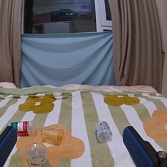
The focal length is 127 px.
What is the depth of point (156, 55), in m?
1.233
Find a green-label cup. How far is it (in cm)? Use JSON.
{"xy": [39, 161], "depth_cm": 28.2}
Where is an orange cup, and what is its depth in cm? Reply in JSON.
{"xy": [52, 135], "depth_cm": 46.7}
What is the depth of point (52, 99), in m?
0.889
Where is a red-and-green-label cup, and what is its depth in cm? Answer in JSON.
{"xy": [23, 127], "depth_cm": 51.0}
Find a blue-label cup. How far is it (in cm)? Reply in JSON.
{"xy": [103, 131], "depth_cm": 45.9}
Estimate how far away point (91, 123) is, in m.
0.606
